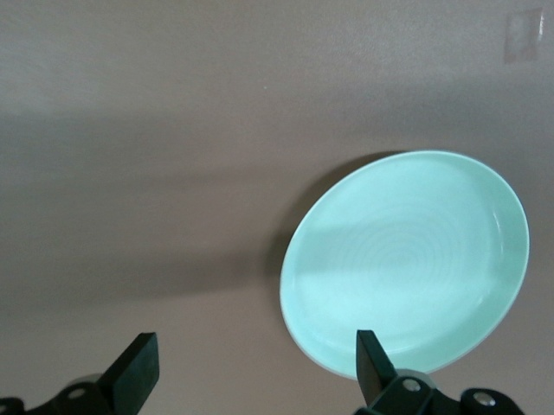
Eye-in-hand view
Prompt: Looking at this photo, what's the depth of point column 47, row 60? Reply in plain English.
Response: The distance from the camera to point column 47, row 60 is 18.8 centimetres.

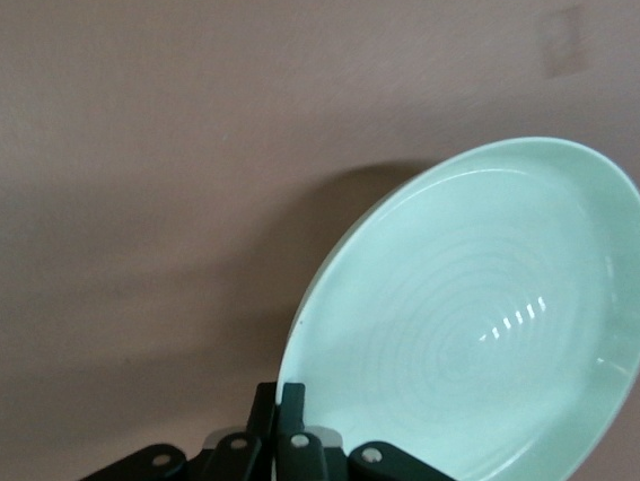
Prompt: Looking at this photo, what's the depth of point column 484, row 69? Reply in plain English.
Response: The distance from the camera to point column 484, row 69 is 20.4 centimetres.

